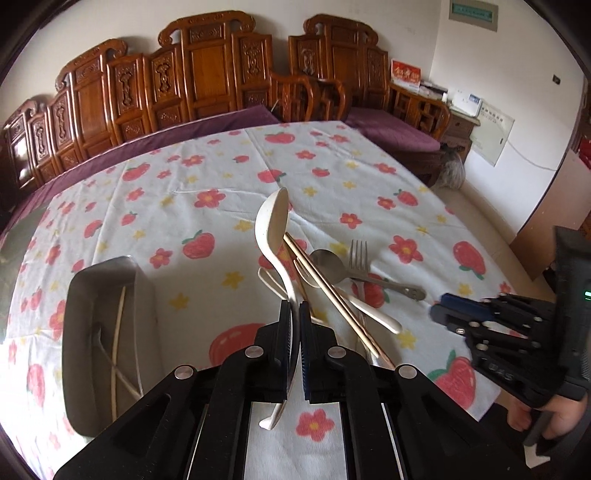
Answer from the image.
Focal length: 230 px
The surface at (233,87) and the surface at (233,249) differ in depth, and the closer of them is the surface at (233,249).
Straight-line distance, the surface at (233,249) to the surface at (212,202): 0.118 meters.
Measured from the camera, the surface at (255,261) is 0.292 meters away.
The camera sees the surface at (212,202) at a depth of 0.366 meters.
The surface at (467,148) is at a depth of 1.215 meters.
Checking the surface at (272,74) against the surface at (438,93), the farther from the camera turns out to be the surface at (438,93).
